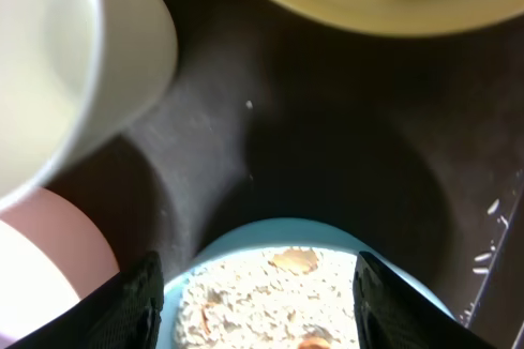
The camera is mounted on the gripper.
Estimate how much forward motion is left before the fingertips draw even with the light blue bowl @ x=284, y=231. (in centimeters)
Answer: approx. 4.6 cm
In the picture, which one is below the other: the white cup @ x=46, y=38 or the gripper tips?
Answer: the gripper tips
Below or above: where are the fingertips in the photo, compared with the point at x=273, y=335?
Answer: above
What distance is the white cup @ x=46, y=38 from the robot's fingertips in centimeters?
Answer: approx. 12.1 cm
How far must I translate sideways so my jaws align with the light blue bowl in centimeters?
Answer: 1.2 cm to the right
